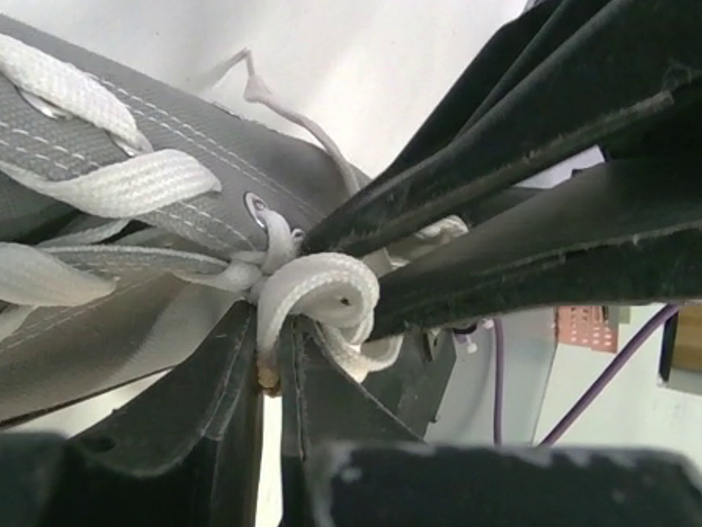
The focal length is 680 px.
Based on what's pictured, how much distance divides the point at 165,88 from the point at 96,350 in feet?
0.172

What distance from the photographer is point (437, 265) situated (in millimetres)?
140

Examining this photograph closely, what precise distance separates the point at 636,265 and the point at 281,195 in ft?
0.228

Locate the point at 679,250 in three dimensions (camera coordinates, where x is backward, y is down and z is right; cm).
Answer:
(-11.8, -0.2, 5.5)

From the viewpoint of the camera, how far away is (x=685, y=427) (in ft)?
8.472

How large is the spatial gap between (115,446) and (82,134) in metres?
0.058

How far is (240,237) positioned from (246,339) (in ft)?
0.071

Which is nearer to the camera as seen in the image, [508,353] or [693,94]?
[693,94]

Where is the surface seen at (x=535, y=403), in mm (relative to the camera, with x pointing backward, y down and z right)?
(-928, 185, 242)

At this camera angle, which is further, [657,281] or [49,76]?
[657,281]

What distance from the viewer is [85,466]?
3.9 centimetres

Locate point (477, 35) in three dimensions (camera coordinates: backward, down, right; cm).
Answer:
(-48.0, -16.0, 8.8)

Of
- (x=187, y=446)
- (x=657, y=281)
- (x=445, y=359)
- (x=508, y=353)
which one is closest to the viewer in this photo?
(x=187, y=446)

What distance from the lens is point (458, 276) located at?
0.449 ft

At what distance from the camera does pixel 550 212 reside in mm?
136

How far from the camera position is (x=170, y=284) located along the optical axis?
0.135 m

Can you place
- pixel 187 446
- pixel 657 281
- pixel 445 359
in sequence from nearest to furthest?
pixel 187 446, pixel 657 281, pixel 445 359

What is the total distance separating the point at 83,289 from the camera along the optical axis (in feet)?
0.377

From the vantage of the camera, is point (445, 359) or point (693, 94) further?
point (445, 359)

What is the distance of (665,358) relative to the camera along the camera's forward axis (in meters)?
2.828

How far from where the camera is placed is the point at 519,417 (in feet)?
2.751

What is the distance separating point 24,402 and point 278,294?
0.166 feet

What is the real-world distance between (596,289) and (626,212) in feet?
0.048
